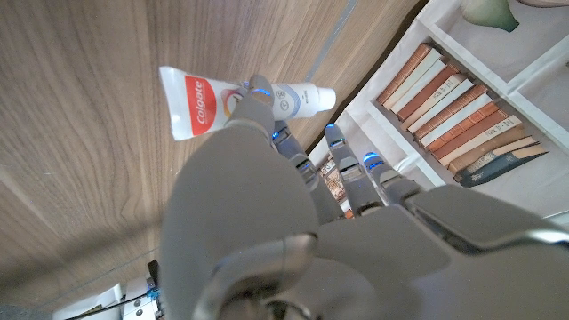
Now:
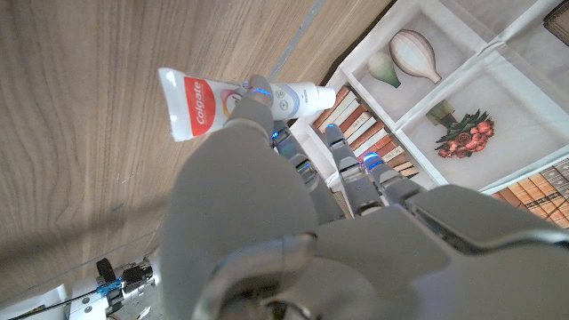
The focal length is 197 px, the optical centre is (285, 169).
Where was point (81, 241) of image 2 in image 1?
[145, 231]
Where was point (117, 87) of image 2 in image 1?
[160, 57]
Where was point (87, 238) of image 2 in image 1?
[150, 228]
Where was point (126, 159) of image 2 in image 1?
[177, 148]
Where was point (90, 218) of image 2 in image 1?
[150, 209]
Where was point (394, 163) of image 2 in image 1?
[501, 140]
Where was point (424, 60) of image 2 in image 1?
out of view
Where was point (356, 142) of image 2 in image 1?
[439, 117]
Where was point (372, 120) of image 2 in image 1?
[467, 84]
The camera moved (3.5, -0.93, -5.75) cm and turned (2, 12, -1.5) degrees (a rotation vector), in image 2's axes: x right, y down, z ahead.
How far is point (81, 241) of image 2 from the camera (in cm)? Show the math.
Same point in image 1: (145, 231)
Lens distortion: small, but non-square pixels can throw off triangulation
Depth by eye: about 41.1 cm
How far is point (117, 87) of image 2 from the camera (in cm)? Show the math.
Same point in image 1: (160, 57)
Lens distortion: small, but non-square pixels can throw off triangulation
Depth by eye: about 20.9 cm
